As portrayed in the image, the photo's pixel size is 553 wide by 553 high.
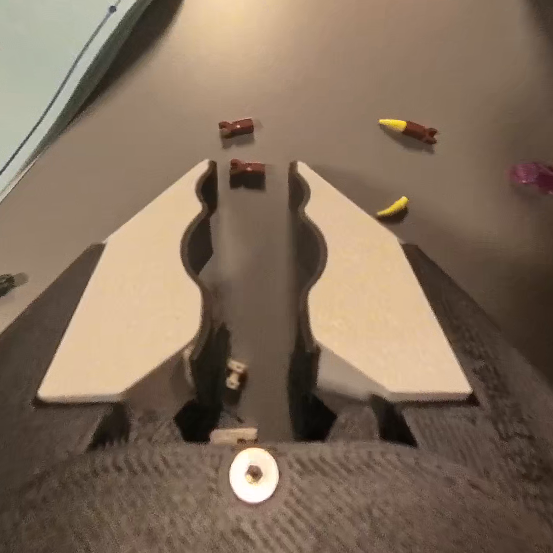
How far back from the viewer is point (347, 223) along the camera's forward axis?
0.335 ft

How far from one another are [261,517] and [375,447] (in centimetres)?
1.7

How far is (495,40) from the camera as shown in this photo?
0.551 ft

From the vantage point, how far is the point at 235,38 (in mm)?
159

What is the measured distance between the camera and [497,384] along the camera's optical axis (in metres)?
0.071

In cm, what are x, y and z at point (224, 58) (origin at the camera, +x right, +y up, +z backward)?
(-2.3, 9.6, -15.8)

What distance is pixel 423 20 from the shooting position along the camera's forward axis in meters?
0.167

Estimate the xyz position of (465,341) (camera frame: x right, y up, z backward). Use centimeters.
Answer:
(3.4, -1.1, -7.7)

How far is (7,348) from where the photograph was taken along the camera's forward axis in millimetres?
71

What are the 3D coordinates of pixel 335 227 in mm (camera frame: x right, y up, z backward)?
(15, 14, -101)

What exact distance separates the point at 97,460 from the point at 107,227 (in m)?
0.110

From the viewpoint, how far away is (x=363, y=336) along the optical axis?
0.077 m

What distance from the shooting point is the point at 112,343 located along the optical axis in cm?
7.3

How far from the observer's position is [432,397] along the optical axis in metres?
0.069
